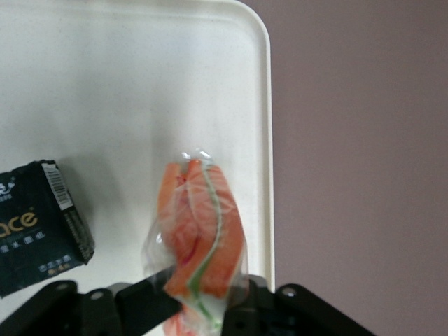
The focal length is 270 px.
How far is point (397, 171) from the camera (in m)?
0.253
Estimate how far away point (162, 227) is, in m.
0.133
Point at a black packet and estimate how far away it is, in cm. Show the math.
Position in the image: (38, 227)
Endpoints: (8, 171), (50, 277)
Size in pixels = √((50 − 8)² + (277 − 171)²) = 114 px
Actual size ≈ 6.6 cm
Depth = focal length × actual size / size in pixels = 270 × 6.6 / 114 = 15.6 cm
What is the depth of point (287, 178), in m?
0.230
